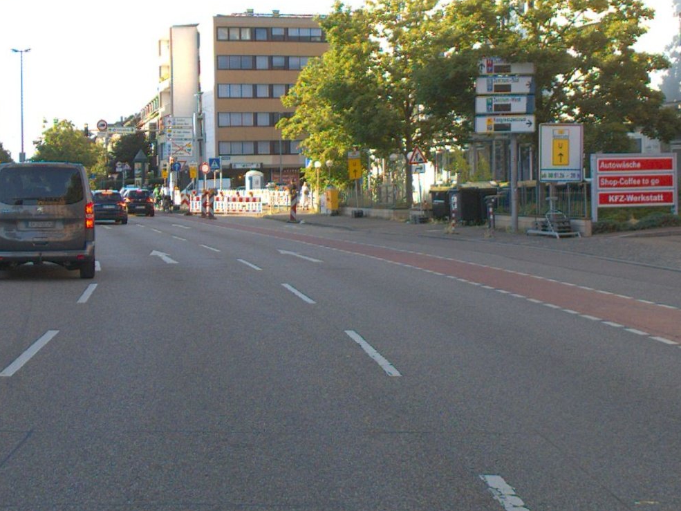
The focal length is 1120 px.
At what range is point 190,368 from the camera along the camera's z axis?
930 cm

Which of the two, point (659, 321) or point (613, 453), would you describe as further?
point (659, 321)

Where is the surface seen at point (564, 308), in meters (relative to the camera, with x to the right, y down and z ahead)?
(2.79, 0.63, 14.32)

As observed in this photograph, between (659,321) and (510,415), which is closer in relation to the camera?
(510,415)

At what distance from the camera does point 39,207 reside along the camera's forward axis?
1744 centimetres

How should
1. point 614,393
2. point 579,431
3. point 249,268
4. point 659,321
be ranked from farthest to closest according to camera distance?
point 249,268 > point 659,321 > point 614,393 > point 579,431

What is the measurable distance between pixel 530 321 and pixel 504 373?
3734 millimetres

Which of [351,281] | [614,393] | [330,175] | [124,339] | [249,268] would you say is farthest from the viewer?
[330,175]

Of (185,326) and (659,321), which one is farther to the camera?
(659,321)

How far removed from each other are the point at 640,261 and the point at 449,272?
5509 millimetres

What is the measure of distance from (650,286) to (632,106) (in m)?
17.9

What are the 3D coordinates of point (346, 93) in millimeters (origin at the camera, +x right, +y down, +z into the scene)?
(241, -6838, 49177)

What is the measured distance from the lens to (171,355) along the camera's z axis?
10.0m

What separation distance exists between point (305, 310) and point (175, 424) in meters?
6.73

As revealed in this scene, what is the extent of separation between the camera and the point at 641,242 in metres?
27.7

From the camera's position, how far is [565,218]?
106ft

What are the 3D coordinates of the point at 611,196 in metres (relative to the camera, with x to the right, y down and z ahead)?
(7.63, -1.63, 32.37)

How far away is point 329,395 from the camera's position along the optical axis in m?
8.25

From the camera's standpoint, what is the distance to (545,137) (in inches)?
1288

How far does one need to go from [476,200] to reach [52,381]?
1301 inches

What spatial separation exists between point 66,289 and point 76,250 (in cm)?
133

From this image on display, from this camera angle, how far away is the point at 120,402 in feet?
26.1

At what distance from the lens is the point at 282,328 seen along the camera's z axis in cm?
1210
